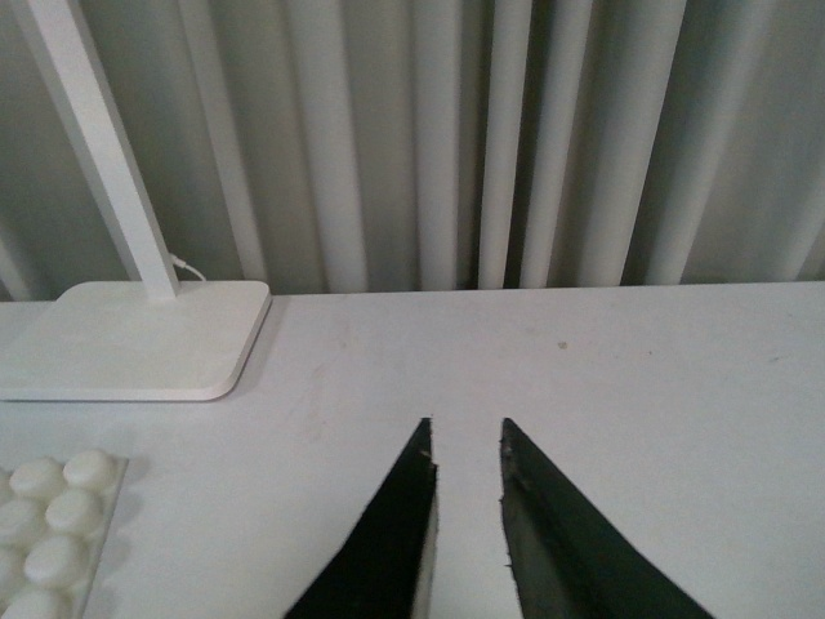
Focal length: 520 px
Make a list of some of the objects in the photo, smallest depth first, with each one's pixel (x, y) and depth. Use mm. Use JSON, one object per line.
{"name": "white egg tray", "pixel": [56, 517], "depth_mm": 292}
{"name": "white desk lamp", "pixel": [160, 337], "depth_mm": 446}

